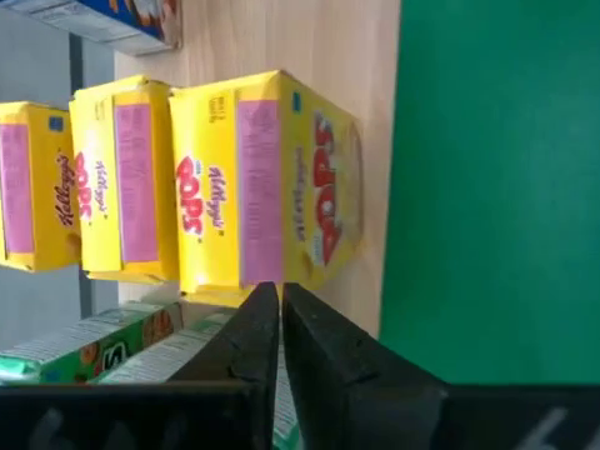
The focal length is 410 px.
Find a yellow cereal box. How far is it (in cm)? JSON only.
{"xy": [20, 133], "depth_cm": 16.8}
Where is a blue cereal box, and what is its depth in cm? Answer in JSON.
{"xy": [134, 25], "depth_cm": 22.9}
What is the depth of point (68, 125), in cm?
18.6
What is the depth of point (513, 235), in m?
0.320
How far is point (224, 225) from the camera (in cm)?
12.4
